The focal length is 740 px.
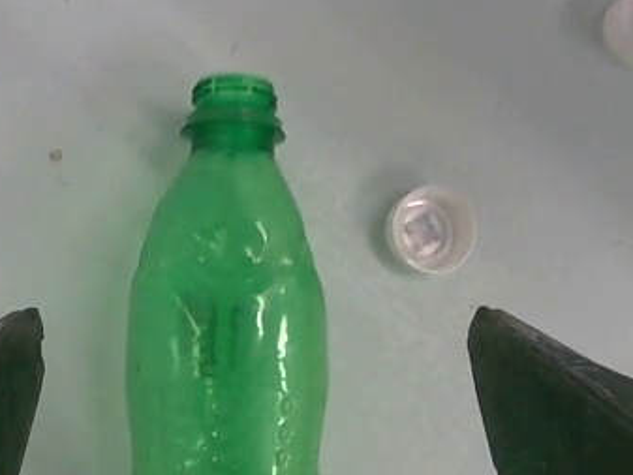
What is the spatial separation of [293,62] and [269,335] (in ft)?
0.363

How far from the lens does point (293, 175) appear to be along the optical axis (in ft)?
0.852

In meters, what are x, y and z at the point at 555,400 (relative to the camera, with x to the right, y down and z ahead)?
(0.035, 0.024, 0.110)

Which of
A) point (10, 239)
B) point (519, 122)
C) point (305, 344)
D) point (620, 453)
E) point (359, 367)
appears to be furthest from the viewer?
point (519, 122)

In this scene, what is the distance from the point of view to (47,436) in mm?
230

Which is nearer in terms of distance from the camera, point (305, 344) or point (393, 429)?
point (305, 344)

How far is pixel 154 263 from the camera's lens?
20.5 centimetres

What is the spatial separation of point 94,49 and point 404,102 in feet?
0.368

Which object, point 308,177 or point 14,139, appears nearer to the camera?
point 14,139

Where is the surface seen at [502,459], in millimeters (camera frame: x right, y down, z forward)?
(33, 40, 133)

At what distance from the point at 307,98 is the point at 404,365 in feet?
0.332

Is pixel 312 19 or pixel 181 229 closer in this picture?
pixel 181 229

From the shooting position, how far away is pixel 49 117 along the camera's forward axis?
0.241 metres

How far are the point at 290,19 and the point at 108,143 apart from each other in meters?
0.080

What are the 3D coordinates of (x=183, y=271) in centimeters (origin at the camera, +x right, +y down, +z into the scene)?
(-3.7, 0.9, 20.1)

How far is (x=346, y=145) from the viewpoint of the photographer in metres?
0.266

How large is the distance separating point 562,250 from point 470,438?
79 millimetres

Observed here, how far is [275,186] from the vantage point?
8.66 inches

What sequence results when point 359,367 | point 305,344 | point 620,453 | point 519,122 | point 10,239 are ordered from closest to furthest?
point 620,453, point 305,344, point 10,239, point 359,367, point 519,122

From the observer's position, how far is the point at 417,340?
265 mm

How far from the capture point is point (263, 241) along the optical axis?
0.205 metres

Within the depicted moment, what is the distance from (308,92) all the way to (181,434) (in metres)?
0.130

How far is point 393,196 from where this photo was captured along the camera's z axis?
0.269 meters
